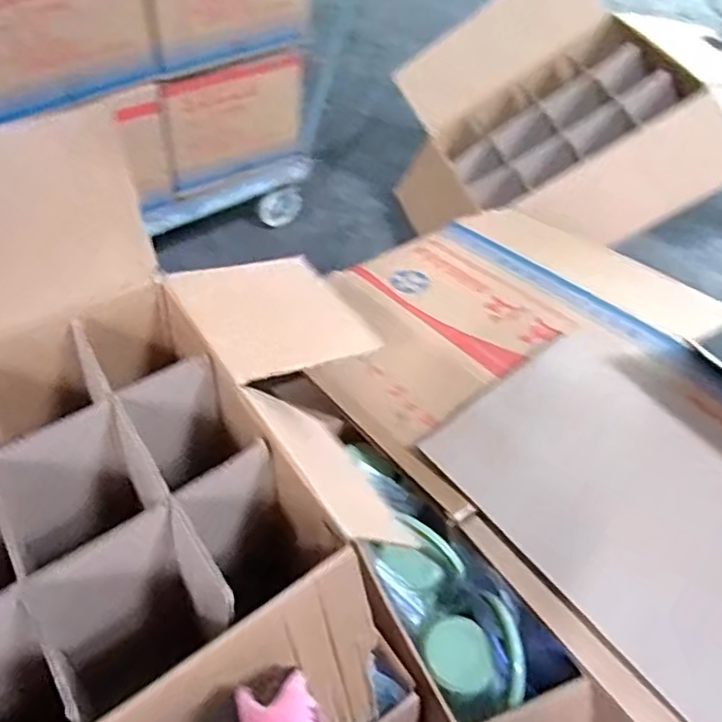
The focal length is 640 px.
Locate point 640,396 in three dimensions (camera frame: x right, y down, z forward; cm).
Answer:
(45.5, 5.7, 113.1)

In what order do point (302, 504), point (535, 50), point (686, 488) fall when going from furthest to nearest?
point (535, 50), point (686, 488), point (302, 504)

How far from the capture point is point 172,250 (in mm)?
1945

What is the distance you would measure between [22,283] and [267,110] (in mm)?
1287

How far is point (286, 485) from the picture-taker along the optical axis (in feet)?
2.218

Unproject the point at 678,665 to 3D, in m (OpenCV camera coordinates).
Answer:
(0.420, 0.408, 0.937)

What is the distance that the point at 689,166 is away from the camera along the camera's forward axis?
64.76 inches

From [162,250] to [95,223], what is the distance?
1.225 meters

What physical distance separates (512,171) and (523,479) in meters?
1.041

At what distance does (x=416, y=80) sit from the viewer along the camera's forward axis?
6.286 ft

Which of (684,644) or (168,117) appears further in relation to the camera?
(168,117)

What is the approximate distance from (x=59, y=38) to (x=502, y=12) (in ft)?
3.980

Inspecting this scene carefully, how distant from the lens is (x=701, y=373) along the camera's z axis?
116.1cm

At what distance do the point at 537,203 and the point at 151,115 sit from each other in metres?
1.026

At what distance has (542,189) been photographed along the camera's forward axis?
173.4 cm

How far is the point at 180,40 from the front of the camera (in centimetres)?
147.4

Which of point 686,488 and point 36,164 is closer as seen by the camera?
point 36,164

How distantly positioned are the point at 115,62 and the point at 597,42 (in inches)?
51.78

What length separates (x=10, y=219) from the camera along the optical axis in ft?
2.170

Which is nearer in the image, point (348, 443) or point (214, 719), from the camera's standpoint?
point (214, 719)

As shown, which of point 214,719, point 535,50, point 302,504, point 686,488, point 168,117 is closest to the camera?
point 214,719

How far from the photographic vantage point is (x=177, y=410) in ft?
2.457

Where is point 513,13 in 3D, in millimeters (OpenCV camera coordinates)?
(422, -981, 1854)
